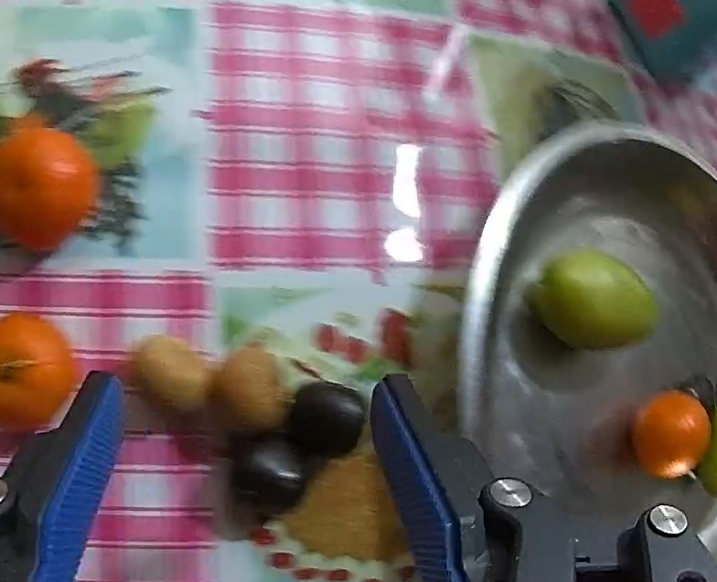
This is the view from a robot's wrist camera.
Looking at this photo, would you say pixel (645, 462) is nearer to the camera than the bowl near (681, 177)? Yes.
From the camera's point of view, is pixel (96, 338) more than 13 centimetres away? Yes.
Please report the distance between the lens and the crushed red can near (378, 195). Not in this picture.
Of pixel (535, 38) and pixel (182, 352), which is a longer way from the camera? Pixel (535, 38).
